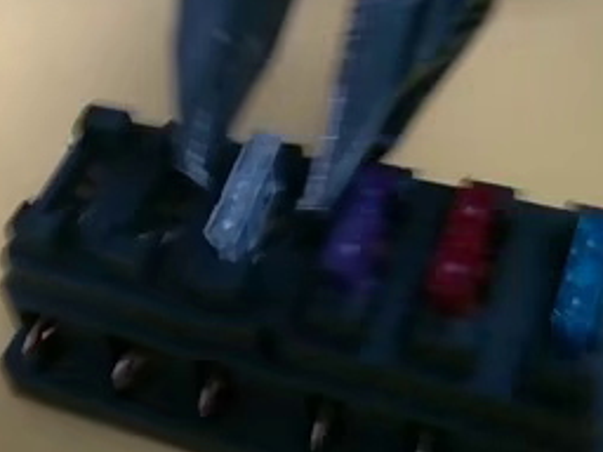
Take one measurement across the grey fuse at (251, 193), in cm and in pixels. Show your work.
True size ≈ 2.0 cm
Edges: (221, 258), (279, 137)
Size in pixels = √((279 - 221)² + (258 - 137)²) = 134 px
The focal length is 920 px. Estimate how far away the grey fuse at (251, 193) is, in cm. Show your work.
Depth = focal length · true size / size in pixels = 920 · 2.0 / 134 = 13.7 cm
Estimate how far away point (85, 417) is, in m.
0.148
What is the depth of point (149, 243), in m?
0.135
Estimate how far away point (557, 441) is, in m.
0.123
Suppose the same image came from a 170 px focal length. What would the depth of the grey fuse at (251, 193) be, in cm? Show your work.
Depth = focal length · true size / size in pixels = 170 · 2.0 / 134 = 2.5 cm
